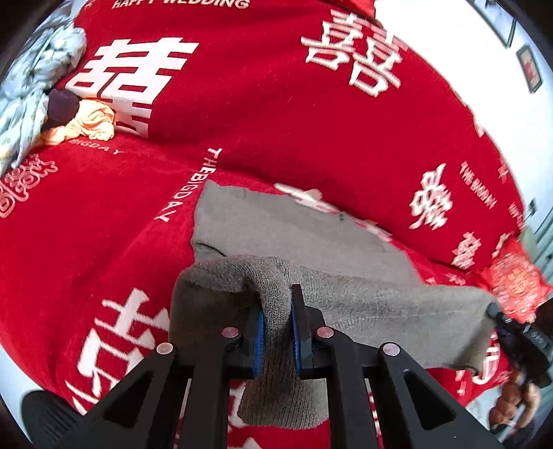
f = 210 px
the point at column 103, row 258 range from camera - 205 millimeters
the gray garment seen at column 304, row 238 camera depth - 354 millimeters
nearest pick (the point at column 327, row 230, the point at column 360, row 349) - the point at column 360, row 349
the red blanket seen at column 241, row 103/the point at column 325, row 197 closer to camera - the red blanket seen at column 241, row 103
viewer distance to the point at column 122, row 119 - 358 millimeters
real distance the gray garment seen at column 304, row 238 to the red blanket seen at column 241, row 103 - 296 millimeters
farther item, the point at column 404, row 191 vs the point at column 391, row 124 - the point at column 404, row 191
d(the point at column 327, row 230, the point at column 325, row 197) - 119 millimeters
